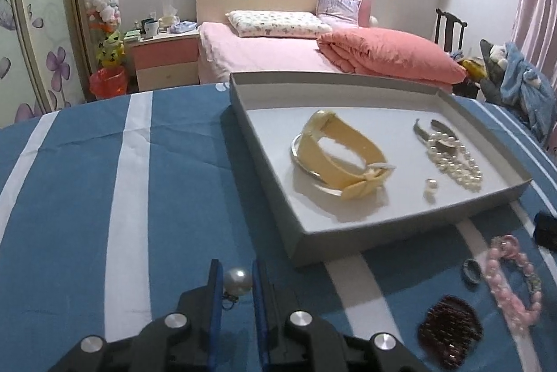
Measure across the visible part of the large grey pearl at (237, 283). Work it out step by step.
Real size ≈ 1.3 cm
Opposite edges: (237, 267), (238, 296)
Size in the image = sqrt((238 - 237)^2 + (296 - 267)^2) = 29 px
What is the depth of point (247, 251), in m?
0.162
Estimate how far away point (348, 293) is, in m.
0.143
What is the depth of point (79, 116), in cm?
27.6
